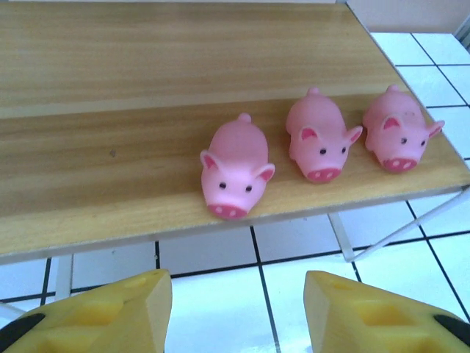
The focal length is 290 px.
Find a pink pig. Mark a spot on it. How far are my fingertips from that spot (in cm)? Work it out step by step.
Where the fingertips would meet: pixel (237, 284), depth ≈ 9.4 cm
Pink pig: pixel (237, 172), depth ≈ 12.5 cm
Forward = object depth - fingertip depth = 12.5 - 9.4 = 3.1 cm
Right of the fingertips ≈ 0.0 cm
Down from the fingertips ≈ -3.7 cm
Straight-line distance = √(forward² + right² + down²) = √(3.1² + 0.0² + (-3.7)²) = 4.8 cm
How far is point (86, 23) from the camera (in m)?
0.208
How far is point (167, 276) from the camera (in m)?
0.088
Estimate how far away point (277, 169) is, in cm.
15.8
